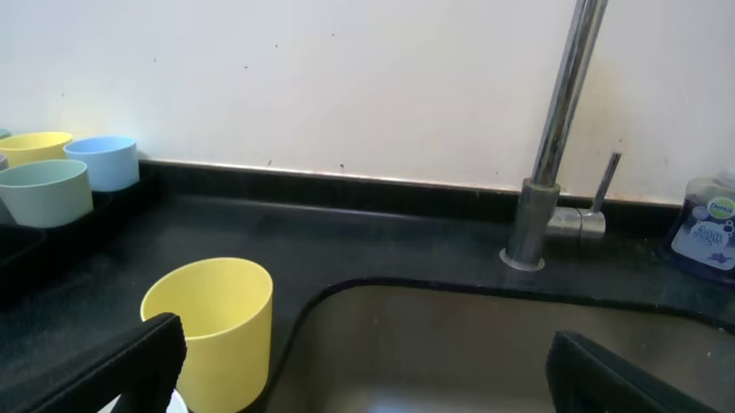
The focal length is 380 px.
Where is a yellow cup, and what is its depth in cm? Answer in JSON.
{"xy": [215, 291], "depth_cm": 25.9}
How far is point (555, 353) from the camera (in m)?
0.095
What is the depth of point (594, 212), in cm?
37.3
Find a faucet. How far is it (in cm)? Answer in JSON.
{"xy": [544, 219], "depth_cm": 37.0}
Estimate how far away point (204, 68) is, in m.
0.471
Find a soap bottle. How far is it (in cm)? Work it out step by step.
Location: (701, 240)
Opposite edges: (698, 178), (698, 275)
Apparent size = 275 - 178 = 97 px
Actual size ≈ 10.3 cm
Distance = focal length * actual size / apparent size = 380 * 10.3 / 97 = 40.4 cm
